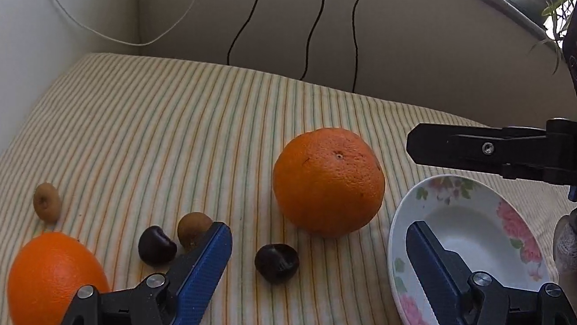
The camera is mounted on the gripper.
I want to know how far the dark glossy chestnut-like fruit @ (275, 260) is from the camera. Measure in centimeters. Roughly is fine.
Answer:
Roughly 14cm.
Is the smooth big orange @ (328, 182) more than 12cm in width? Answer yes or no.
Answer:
No.
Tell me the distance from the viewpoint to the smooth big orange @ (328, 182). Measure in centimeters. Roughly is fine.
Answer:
Roughly 15cm.
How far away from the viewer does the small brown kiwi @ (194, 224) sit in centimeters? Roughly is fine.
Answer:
Roughly 14cm.
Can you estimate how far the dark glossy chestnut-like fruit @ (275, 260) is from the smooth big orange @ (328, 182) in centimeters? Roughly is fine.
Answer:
Roughly 5cm.
